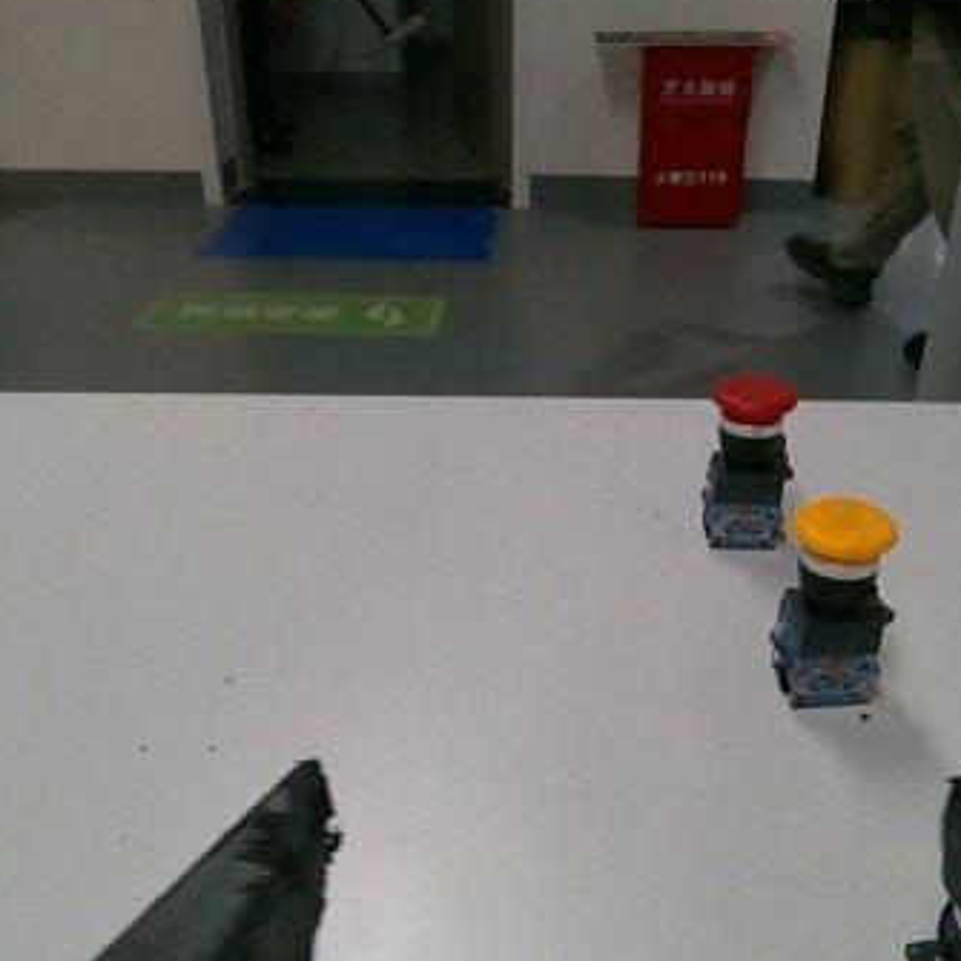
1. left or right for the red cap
Right
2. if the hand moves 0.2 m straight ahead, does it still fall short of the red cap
Yep
